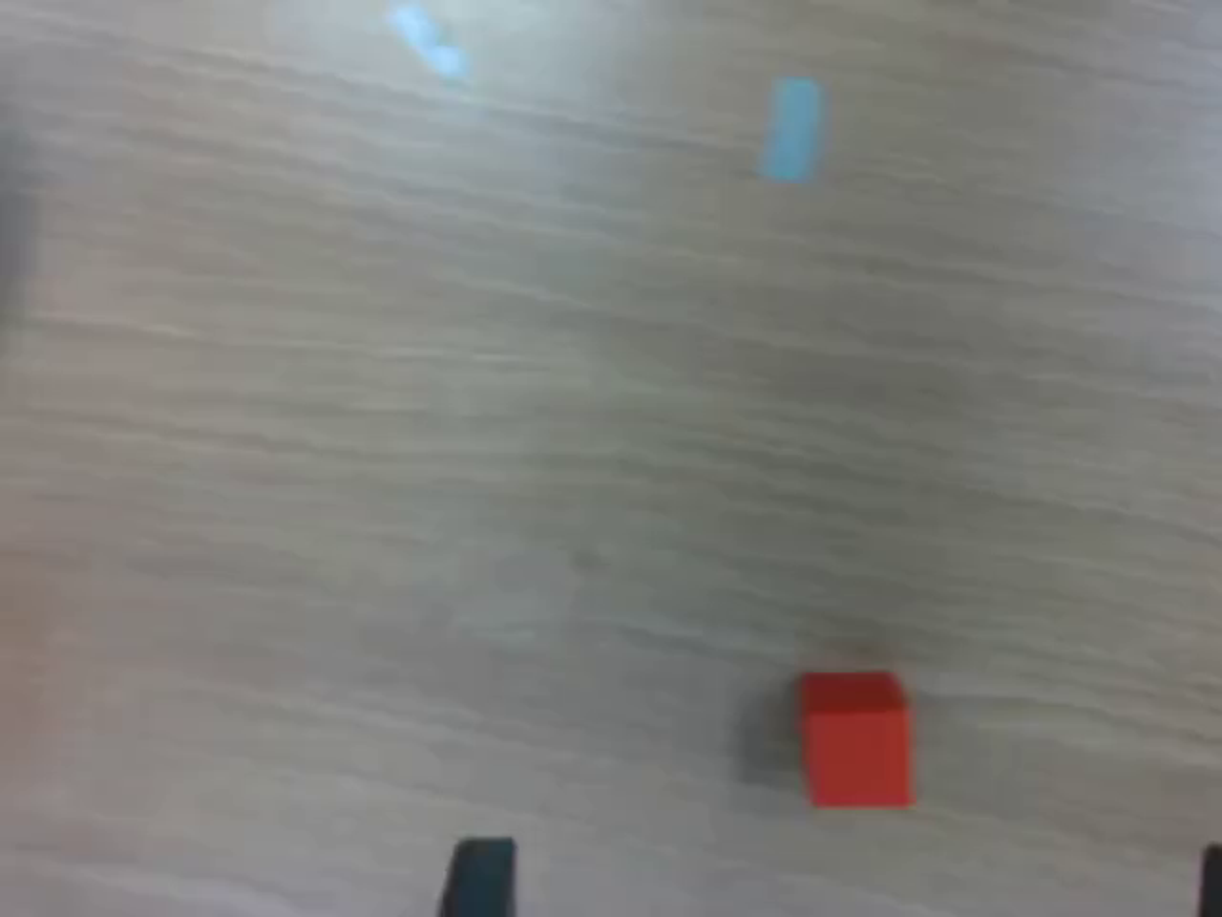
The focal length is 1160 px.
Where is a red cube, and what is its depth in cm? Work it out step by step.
Position in the image: (854, 711)
Endpoints: (852, 673), (859, 806)
Apparent size = sqrt((859 - 852)^2 + (806 - 673)^2) = 133 px
Real size ≈ 3.4 cm
Distance from the camera = focal length * real size / apparent size = 1160 * 3.4 / 133 = 29.7 cm
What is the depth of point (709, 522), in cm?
30.6
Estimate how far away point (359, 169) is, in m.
0.297
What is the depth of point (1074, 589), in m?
0.301
